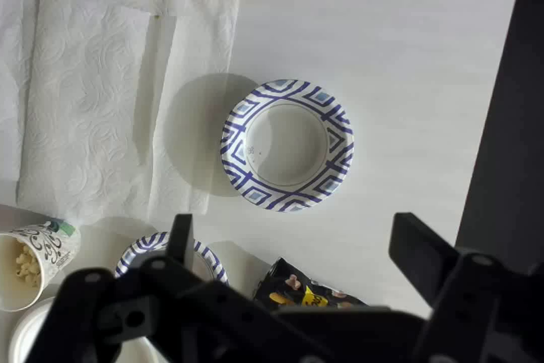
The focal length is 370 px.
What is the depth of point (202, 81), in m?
0.448
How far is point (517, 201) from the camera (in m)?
0.470
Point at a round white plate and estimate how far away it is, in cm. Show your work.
Location: (287, 136)
Endpoints: (235, 187), (339, 104)
Size in the image = √((339 − 235)² + (187 − 104)²) = 133 px
Real size ≈ 14.8 cm
Depth = focal length × real size ÷ size in the image = 370 × 14.8 ÷ 133 = 41.2 cm
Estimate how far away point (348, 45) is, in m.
0.424
